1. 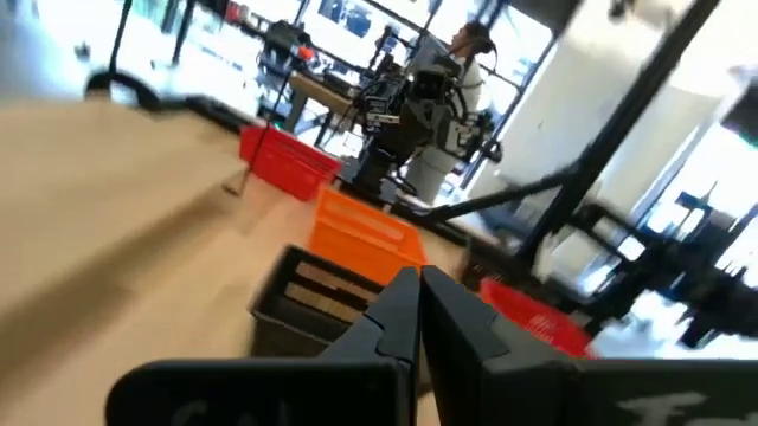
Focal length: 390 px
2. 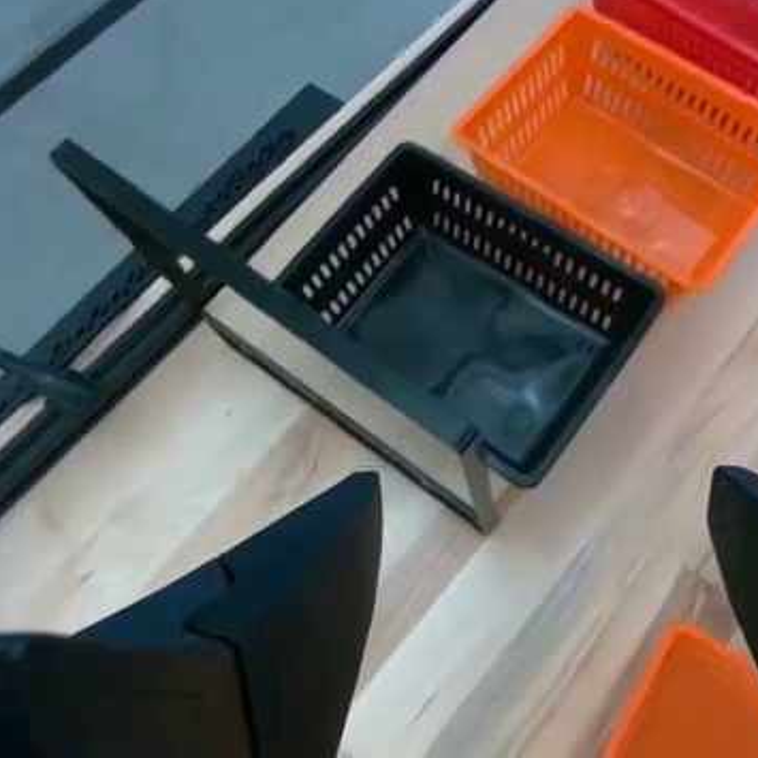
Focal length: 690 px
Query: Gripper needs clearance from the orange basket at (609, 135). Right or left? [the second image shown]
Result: left
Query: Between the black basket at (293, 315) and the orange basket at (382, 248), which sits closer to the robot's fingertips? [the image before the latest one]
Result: black basket
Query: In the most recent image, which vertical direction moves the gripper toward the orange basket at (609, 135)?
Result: up
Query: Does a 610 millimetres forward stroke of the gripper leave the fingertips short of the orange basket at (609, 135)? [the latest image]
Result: No
